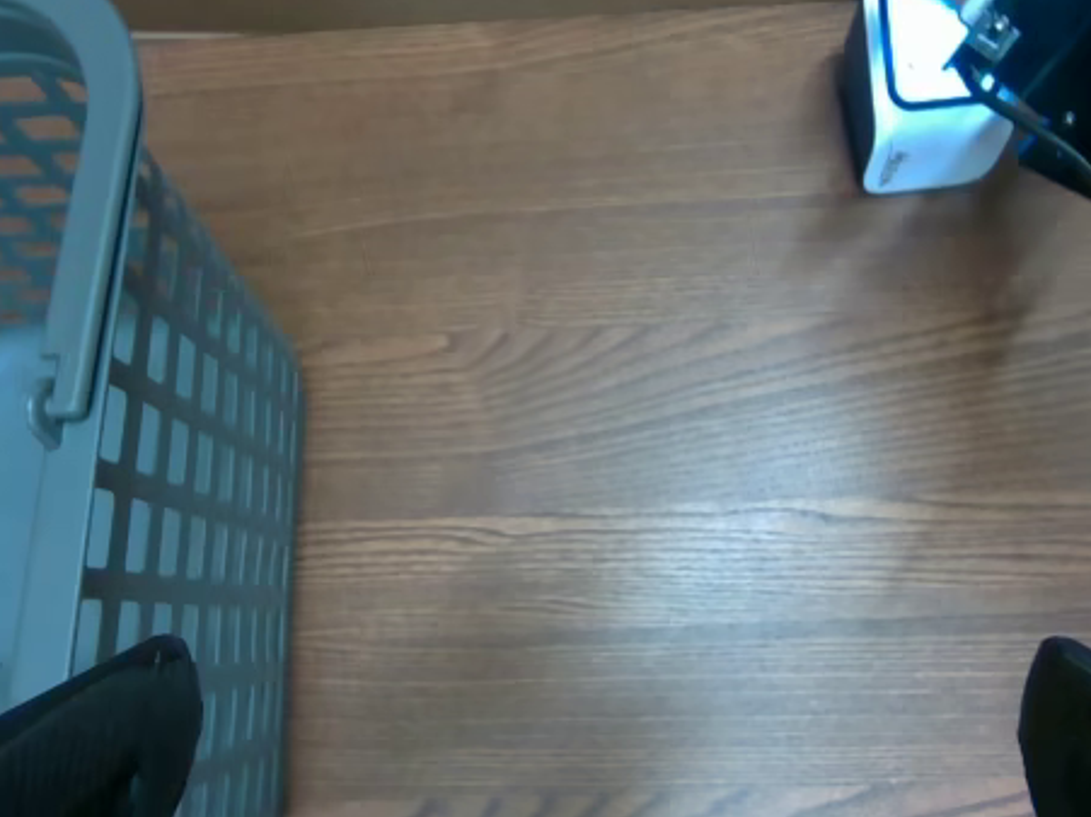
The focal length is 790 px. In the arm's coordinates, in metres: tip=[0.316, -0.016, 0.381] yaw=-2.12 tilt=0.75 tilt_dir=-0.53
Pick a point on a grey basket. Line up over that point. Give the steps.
Grey basket: pixel (64, 380)
Going straight down, the gripper lands at: (604, 649)
Error right in the picture: about -0.157 m
Error up in the picture: about 0.076 m
Picture right, in the arm's axes = (cos(yaw), sin(yaw)) = (cos(-2.12), sin(-2.12)) = (-0.522, -0.853)
Picture up, in the arm's axes = (-sin(yaw), cos(yaw)) = (0.853, -0.522)
Move = error right * picture right + error up * picture up = -0.157 * (-0.522, -0.853) + 0.076 * (0.853, -0.522) = (0.147, 0.094) m
Goal = tip + move = (0.316, -0.016) + (0.147, 0.094) = (0.463, 0.078) m
Distance to move = sqrt(0.147^2 + 0.094^2) = 0.174 m
Lined up to begin with (within 0.02 m)? 0.174 >= 0.02, so no
